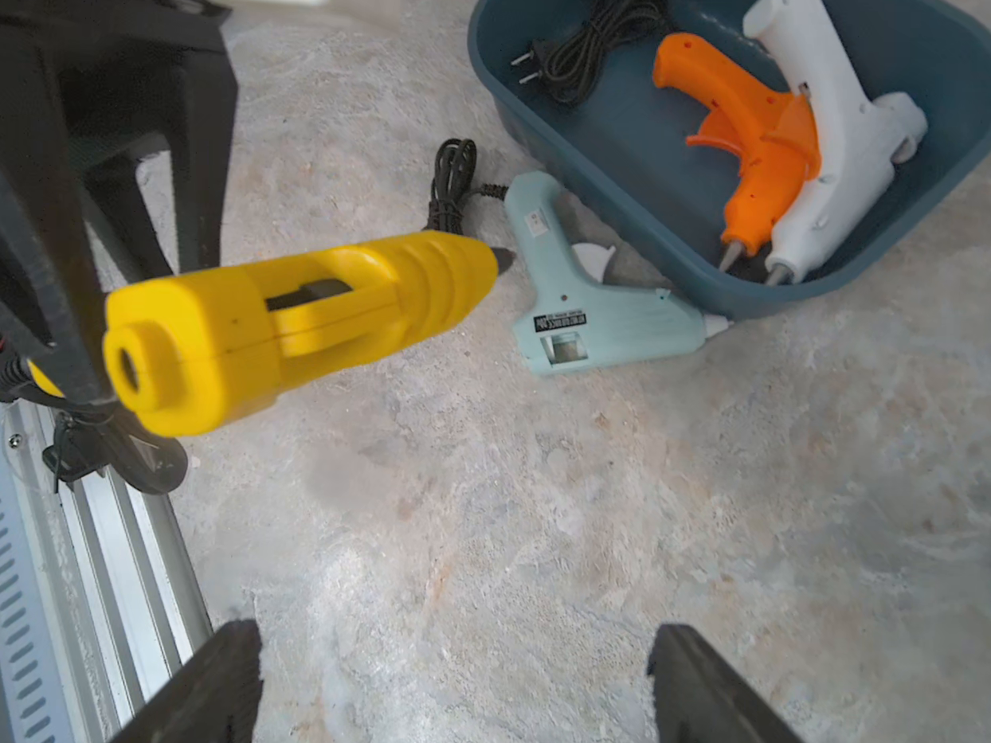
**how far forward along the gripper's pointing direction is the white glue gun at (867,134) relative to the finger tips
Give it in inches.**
8.6 inches or so.

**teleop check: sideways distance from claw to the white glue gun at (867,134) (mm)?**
Maybe 203 millimetres right.

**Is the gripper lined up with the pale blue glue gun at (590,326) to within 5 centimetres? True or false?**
False

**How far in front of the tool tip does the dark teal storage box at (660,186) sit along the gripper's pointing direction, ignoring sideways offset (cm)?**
27.5 centimetres.

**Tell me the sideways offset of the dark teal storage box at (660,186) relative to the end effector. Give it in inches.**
My estimate is 4.9 inches right.

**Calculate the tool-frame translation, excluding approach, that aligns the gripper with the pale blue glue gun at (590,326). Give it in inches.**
It's 2.9 inches right and 1.5 inches down in the gripper's frame.

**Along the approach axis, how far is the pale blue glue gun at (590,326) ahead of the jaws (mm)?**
Around 208 millimetres forward.

